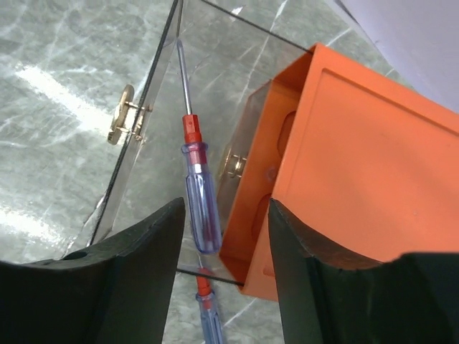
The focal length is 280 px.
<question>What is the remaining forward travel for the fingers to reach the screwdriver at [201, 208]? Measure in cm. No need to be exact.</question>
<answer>Along where the gripper points, the separation between its tips and the screwdriver at [201, 208] is 3 centimeters.</answer>
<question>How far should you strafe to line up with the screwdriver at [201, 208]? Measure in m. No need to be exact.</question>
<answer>With respect to the gripper tips, the lateral displacement of the screwdriver at [201, 208] is 0.02 meters to the left.</answer>
